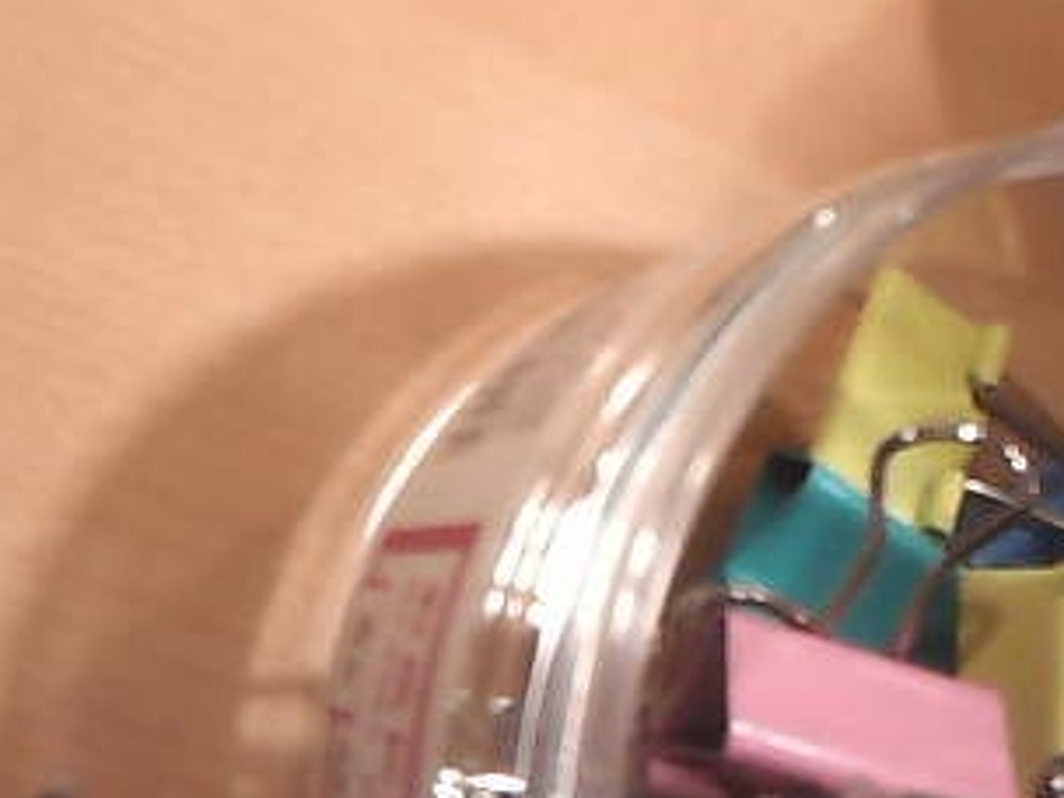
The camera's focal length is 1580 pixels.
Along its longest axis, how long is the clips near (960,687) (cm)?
Around 2.7 cm.
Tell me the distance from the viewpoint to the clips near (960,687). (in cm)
Around 12.6 cm.
